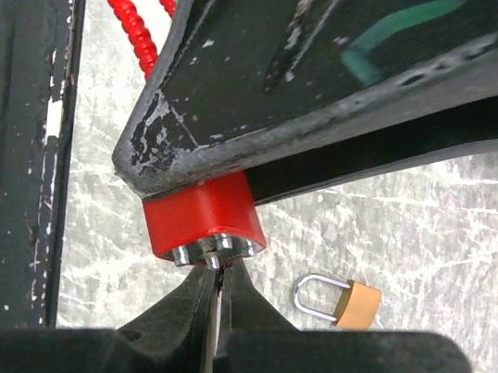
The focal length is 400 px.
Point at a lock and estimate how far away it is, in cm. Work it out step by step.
Location: (354, 311)
Edge pixels: (328, 319), (342, 281)
Size in the image = sqrt((342 - 328)^2 + (319 - 281)^2) = 40 px
Real size: about 4.9 cm
Distance = focal length * real size / size in the image = 400 * 4.9 / 40 = 49.0 cm
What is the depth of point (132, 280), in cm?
37.8
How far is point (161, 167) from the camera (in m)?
0.077
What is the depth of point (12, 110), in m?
0.320
